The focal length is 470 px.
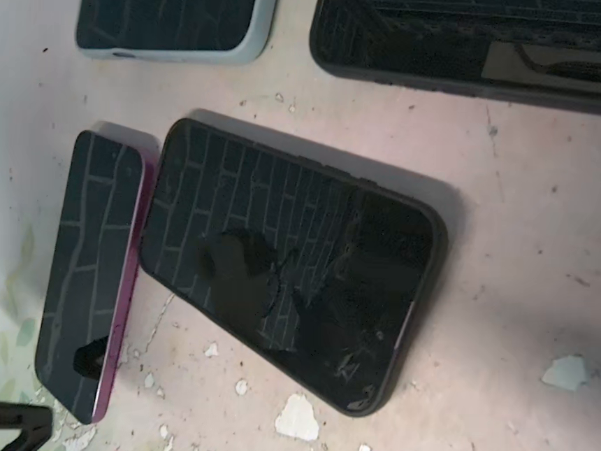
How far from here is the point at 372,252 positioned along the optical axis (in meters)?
0.17

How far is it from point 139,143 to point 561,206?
212 millimetres

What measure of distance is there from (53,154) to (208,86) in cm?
14.4

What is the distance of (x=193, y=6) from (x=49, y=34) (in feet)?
0.52

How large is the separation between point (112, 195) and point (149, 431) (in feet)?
0.39

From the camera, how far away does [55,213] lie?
0.31 m

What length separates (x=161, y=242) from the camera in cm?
23.2

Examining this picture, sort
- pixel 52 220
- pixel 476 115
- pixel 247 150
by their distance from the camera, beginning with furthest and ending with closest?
1. pixel 52 220
2. pixel 247 150
3. pixel 476 115

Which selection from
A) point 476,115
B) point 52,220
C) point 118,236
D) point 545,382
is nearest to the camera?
point 545,382

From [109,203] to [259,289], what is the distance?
11.5 centimetres

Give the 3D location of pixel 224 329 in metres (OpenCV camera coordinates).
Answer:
(-0.032, 0.042, 0.199)

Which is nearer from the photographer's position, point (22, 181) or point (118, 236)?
point (118, 236)

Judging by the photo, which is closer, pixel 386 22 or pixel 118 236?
pixel 386 22

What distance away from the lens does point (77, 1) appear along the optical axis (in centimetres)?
31.9

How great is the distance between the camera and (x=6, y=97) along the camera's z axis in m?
0.36

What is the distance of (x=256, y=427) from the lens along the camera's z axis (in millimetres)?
198

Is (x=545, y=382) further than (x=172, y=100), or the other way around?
(x=172, y=100)

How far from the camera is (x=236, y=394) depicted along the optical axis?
20.6 centimetres

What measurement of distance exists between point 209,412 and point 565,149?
17.5 cm

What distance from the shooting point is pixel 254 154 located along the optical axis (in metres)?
0.20

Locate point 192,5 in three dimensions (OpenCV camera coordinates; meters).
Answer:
(-0.051, -0.096, 0.235)

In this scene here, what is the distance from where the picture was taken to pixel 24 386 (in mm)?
313

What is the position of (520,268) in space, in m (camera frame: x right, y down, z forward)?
(0.069, 0.013, 0.146)
